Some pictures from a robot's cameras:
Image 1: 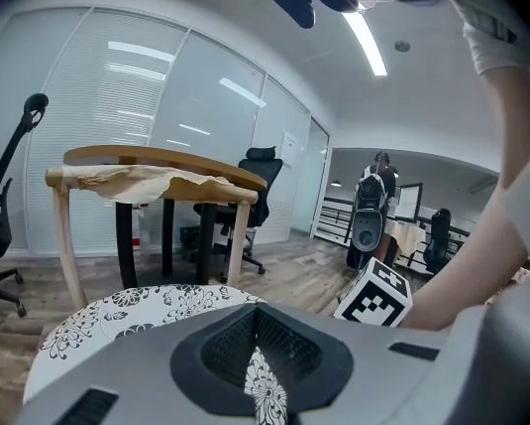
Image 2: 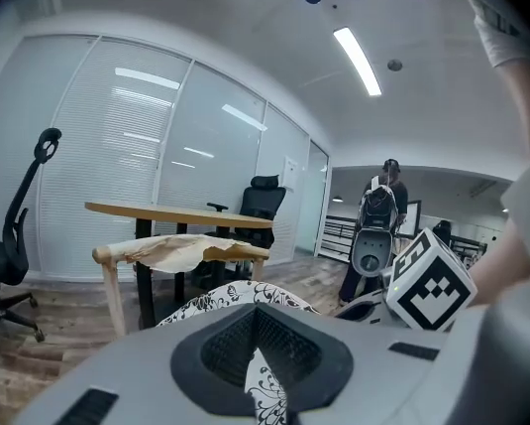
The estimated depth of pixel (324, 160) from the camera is 10.1 ft.
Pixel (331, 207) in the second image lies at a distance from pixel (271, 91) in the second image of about 8.9 ft.
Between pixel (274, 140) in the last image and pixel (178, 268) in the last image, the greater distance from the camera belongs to pixel (274, 140) in the last image.
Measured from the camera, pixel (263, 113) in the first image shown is 5.7 ft away.
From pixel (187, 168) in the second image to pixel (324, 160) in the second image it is 9.1 ft.
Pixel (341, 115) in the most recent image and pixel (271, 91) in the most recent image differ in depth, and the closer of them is pixel (271, 91) in the most recent image.
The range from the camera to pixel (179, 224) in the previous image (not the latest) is 4.2 ft.
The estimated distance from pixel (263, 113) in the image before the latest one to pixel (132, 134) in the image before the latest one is 4.8 ft.
